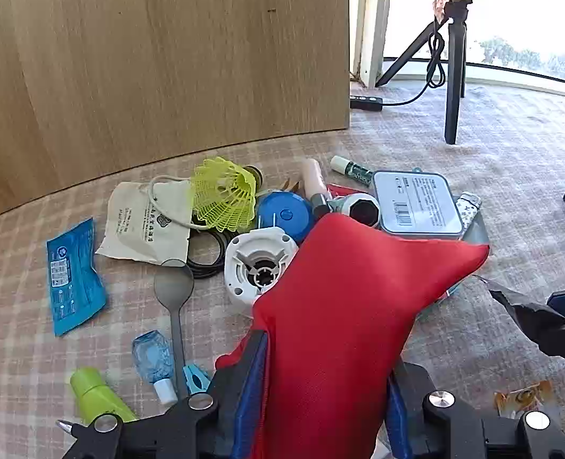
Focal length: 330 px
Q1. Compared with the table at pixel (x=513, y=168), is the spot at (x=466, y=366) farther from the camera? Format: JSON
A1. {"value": false}

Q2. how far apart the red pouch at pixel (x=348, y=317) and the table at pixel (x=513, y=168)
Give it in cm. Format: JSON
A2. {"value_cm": 35.4}

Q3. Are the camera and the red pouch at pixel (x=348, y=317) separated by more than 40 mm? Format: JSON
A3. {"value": true}

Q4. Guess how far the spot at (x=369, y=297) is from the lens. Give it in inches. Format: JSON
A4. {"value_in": 3.7}

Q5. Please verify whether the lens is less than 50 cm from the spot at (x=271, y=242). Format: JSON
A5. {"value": true}

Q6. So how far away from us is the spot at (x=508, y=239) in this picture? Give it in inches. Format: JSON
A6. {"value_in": 10.0}

